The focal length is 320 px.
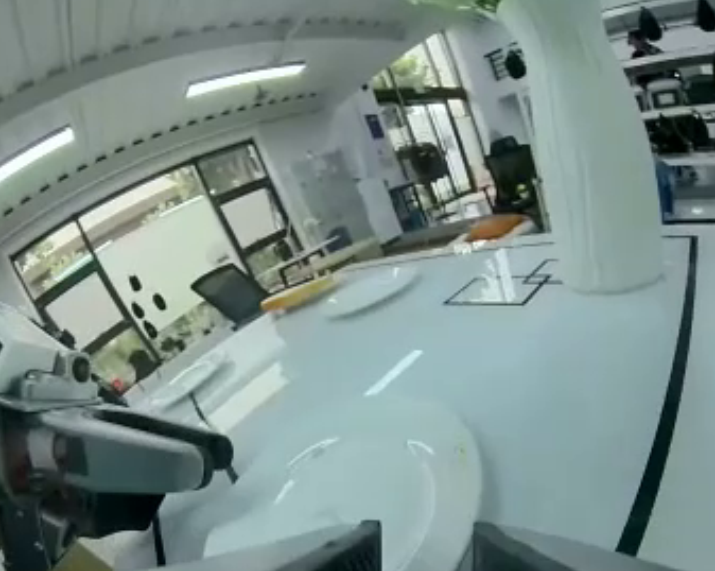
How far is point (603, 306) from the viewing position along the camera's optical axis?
19.0cm

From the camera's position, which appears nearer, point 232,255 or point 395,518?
point 395,518

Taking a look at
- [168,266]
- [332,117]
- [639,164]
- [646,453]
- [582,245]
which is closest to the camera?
[646,453]

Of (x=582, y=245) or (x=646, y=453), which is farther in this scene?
(x=582, y=245)

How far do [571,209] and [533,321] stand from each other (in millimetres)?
91

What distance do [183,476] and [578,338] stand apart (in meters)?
0.245

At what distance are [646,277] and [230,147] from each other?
210.09 inches

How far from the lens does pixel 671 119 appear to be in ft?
5.449

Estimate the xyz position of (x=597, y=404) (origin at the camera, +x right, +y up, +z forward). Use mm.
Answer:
(114, -53, 117)

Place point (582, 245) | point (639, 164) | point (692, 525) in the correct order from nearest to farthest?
point (692, 525)
point (639, 164)
point (582, 245)

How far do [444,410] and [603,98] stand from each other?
22.8 cm

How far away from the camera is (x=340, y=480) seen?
5.69 inches

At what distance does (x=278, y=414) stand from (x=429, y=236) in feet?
14.870

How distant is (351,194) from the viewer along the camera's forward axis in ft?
16.003

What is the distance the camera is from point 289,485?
0.520 feet

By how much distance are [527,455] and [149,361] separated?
4.727 meters

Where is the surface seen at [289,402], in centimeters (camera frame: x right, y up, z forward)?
(-6.3, -10.1, 27.2)

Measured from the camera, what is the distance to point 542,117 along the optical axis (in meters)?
0.205

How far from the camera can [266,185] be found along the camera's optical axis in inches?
194.02

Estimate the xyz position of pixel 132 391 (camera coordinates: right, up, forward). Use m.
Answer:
(-2.853, -1.143, 3.561)

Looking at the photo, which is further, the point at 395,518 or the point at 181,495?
the point at 181,495

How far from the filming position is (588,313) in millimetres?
192

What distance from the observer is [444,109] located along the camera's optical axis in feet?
20.084
